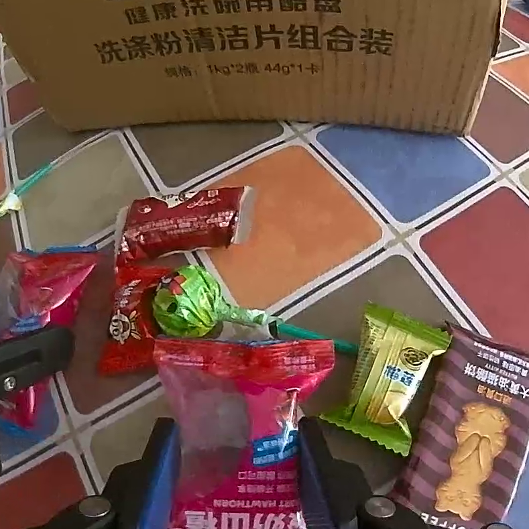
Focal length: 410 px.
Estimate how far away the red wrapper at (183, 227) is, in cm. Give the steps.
True size ≈ 2.2 cm
Edge pixels: (177, 195), (188, 250)
Size in the image = √((188 − 177)² + (250 − 195)²) = 56 px
Distance = focal length × true size ÷ size in the image = 410 × 2.2 ÷ 56 = 16.1 cm
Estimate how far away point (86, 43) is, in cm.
15.4
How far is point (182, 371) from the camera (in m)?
0.122
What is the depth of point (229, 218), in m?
0.153
